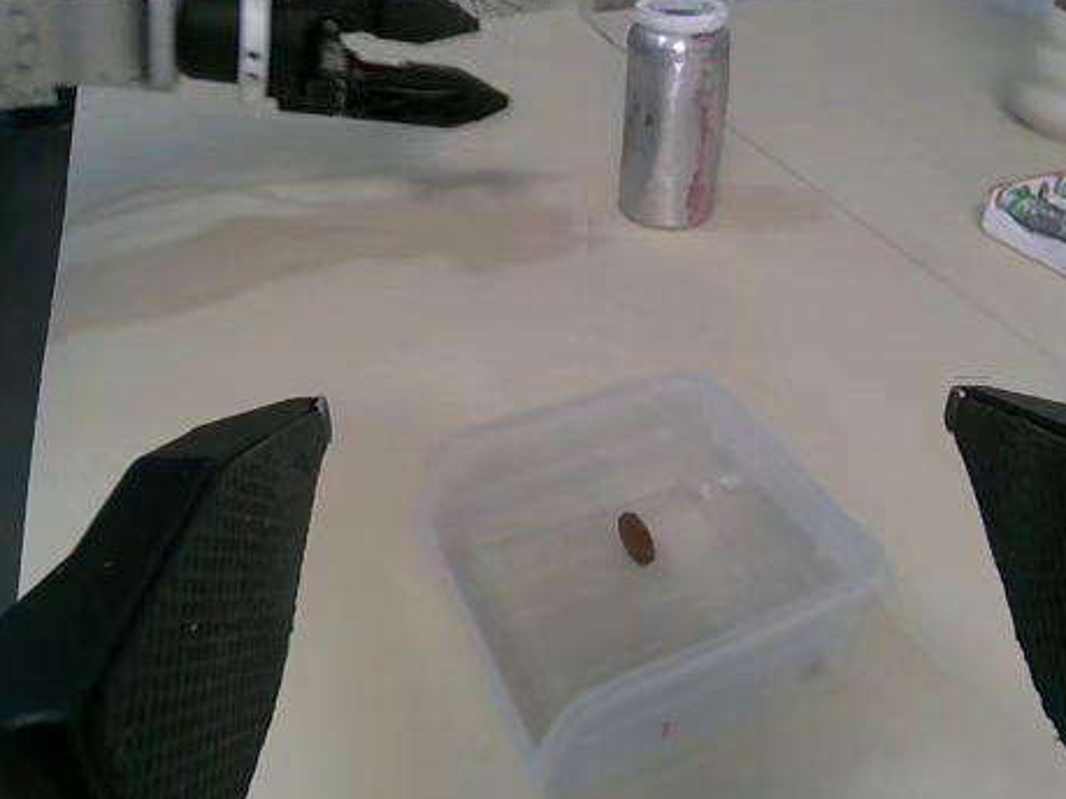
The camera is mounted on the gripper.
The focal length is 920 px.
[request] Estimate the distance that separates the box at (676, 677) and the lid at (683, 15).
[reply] 12.6 in
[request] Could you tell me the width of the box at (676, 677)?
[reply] 4.9 in
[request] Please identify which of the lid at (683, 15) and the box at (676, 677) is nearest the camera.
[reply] the box
